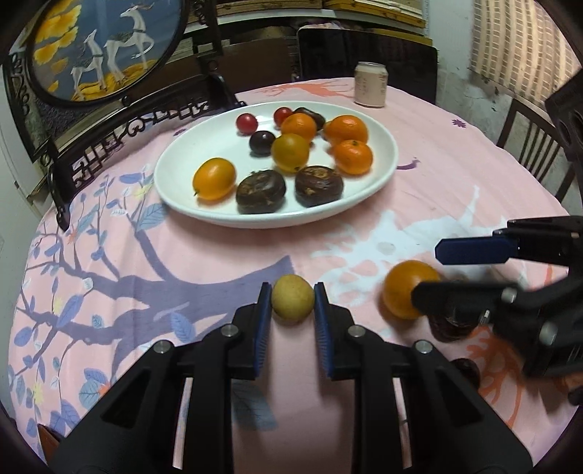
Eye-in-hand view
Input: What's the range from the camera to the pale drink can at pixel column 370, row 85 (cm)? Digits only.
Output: 33.4
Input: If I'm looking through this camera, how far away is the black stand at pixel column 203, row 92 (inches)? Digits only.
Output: 13.8
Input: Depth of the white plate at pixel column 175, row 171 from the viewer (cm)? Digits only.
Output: 21.4
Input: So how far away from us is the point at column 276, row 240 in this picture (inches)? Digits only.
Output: 6.6
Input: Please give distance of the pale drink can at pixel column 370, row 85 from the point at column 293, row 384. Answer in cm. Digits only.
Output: 44.9
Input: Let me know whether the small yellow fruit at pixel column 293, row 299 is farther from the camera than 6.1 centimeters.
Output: yes
